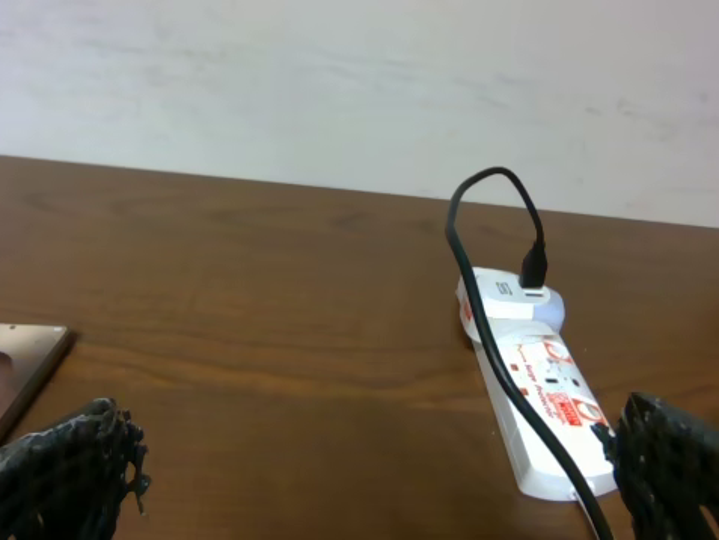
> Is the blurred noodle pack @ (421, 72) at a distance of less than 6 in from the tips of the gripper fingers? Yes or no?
I can't tell, because I don't see any blurred noodle pack.
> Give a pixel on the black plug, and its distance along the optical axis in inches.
(537, 269), 14 in
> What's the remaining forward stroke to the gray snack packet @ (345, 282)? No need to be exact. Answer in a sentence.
I can't find the gray snack packet in this picture.
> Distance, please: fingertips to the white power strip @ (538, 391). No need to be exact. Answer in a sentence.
Measured at the fingertips, my distance to the white power strip @ (538, 391) is 9 in.
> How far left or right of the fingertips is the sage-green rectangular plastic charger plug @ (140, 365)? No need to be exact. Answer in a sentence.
I can't find the sage-green rectangular plastic charger plug in this picture.
